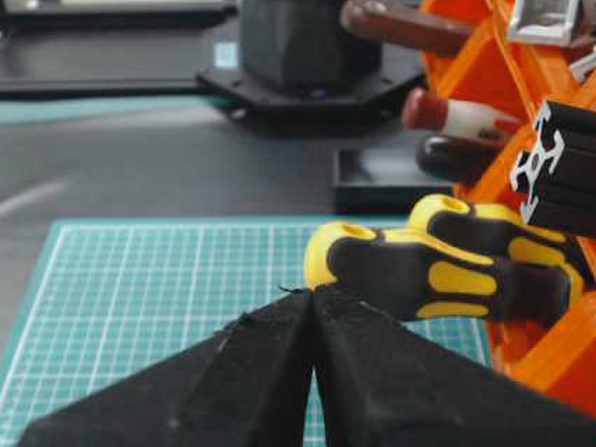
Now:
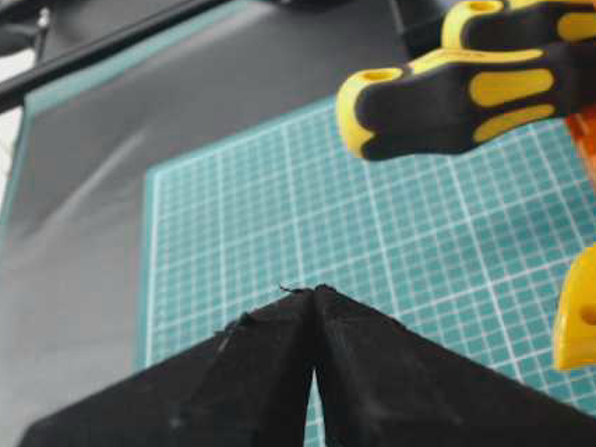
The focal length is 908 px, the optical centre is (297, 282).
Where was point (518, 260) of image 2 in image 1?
hidden
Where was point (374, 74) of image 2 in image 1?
[352, 229]
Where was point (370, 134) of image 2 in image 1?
[333, 278]
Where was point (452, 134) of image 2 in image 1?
[401, 304]
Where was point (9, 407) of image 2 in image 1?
out of view
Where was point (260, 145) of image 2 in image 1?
[173, 237]
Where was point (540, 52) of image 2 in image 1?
[491, 261]
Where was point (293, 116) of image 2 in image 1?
[213, 222]
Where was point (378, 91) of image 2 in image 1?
[353, 245]
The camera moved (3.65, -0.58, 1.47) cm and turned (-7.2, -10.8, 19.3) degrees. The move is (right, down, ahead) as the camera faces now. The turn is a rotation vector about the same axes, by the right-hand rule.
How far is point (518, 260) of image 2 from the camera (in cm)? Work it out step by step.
Same point in image 1: hidden, so can't triangulate
Depth by eye ≈ 45.9 cm
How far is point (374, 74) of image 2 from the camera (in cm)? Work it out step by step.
Same point in image 1: (352, 229)
Lens distortion: small
Without the rotation = (352, 229) rotated by (7.2, 10.8, -19.3) degrees = (486, 66)
Disparity in x = 486 − 374 = 112 px
Pixels from centre = 486 − 297 = 189 px
Depth = (focal length × move right − pixels from centre × move ahead) / disparity = (908 × 3.65 − 189 × 1.47) / 112 = (3314.2 − 277.83) / 112 = 3036.37 / 112 = 27.1 cm
